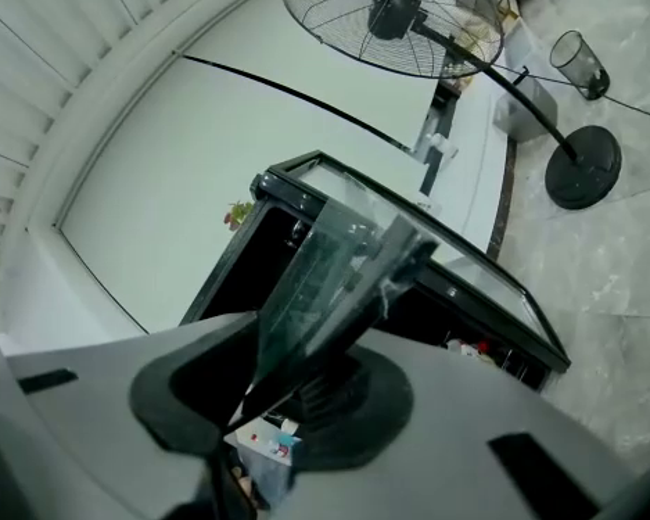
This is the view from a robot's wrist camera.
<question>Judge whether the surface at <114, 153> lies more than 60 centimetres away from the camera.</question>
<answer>yes</answer>
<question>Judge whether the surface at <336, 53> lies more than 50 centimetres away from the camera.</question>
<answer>yes</answer>
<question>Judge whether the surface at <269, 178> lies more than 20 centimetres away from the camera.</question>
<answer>yes</answer>
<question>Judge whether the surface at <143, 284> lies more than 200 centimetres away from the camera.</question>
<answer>no</answer>
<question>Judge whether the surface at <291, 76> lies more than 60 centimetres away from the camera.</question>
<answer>yes</answer>
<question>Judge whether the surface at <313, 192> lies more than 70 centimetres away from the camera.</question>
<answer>no</answer>
